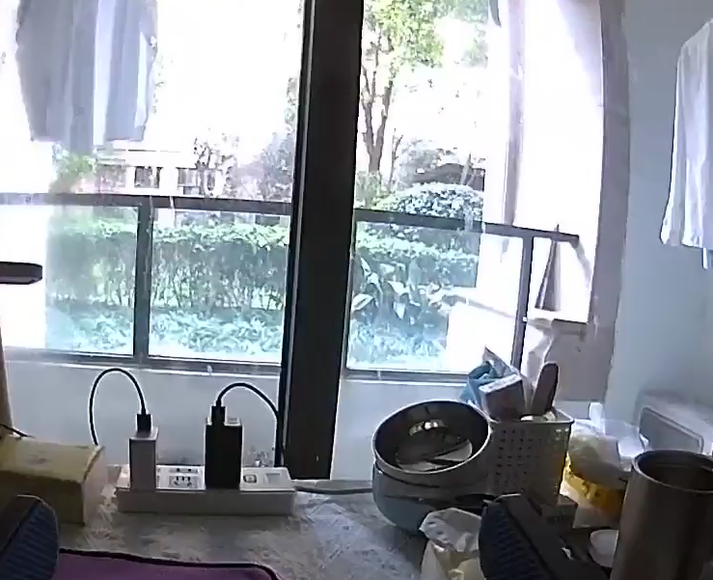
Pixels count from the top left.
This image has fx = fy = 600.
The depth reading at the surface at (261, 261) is 815mm.
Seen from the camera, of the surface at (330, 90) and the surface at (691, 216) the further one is the surface at (691, 216).
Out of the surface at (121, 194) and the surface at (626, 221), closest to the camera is the surface at (121, 194).
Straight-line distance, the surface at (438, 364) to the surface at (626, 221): 968mm.
